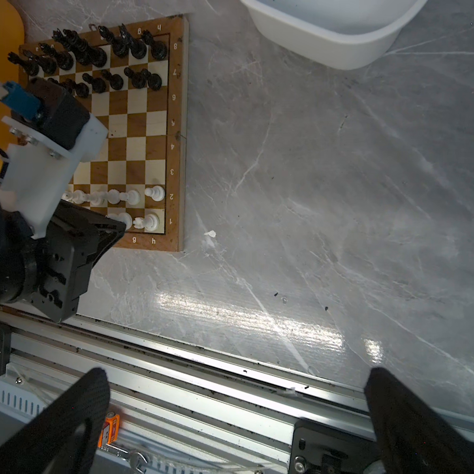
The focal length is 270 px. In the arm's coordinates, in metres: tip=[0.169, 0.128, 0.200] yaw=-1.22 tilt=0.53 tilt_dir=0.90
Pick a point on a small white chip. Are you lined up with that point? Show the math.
Small white chip: pixel (210, 234)
Where the gripper would land: (288, 278)
Gap right in the picture ≈ -0.086 m
Gap up in the picture ≈ 0.043 m
Picture right, in the arm's axes = (cos(yaw), sin(yaw)) = (cos(-1.22), sin(-1.22)) = (0.344, -0.939)
Picture up, in the arm's axes = (-sin(yaw), cos(yaw)) = (0.939, 0.344)
Move = gap right · picture right + gap up · picture up = -0.086 · (0.344, -0.939) + 0.043 · (0.939, 0.344) = (0.011, 0.096) m
New position = tip + move = (0.169, 0.128) + (0.011, 0.096) = (0.180, 0.224) m
Length of the move = √(0.011² + 0.096²) = 0.097 m
Lined up (within 0.02 m)? 0.097 ≥ 0.02, so no
